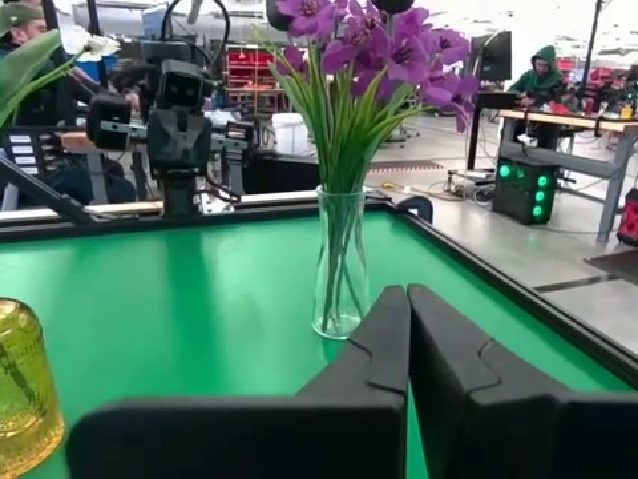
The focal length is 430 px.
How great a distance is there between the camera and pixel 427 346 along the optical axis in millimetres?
78

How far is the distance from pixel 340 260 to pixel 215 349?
0.472 feet

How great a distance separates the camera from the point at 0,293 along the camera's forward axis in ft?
1.70

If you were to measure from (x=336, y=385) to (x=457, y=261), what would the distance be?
0.56 m

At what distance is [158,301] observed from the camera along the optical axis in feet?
1.62

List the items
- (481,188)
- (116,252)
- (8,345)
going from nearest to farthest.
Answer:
(8,345) → (116,252) → (481,188)

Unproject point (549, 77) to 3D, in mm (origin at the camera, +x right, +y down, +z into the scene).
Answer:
(1988, -1393, 3521)

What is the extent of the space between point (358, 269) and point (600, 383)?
226 millimetres

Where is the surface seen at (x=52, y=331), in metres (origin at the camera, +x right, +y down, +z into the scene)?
(-0.255, 0.089, 0.435)

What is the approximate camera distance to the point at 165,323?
0.45 meters

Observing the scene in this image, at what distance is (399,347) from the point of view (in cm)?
7.1

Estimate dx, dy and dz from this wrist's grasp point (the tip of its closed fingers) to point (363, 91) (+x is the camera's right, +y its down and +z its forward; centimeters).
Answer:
(1.3, -12.9, 21.1)

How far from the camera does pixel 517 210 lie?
356.2 cm

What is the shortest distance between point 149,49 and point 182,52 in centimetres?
4.0

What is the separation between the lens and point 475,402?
0.183 feet

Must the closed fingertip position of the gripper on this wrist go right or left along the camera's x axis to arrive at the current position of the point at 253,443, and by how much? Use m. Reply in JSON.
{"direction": "left", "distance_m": 0.026}

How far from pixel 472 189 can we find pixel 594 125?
1258 millimetres

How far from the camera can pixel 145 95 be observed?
1.811ft

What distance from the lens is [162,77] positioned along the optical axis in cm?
52.6

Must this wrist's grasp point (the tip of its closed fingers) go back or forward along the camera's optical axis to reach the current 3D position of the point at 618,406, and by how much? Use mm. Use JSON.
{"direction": "back", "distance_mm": 74}

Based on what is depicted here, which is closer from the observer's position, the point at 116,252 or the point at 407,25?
the point at 407,25

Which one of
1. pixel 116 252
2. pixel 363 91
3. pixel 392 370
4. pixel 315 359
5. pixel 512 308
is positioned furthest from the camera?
pixel 116 252

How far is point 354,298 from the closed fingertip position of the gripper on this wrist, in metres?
0.28

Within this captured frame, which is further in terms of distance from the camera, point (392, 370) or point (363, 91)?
point (363, 91)

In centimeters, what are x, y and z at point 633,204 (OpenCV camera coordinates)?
(242.3, -27.1, 308.8)

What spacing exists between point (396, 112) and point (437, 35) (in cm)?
6.3

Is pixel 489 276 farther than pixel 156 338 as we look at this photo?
Yes
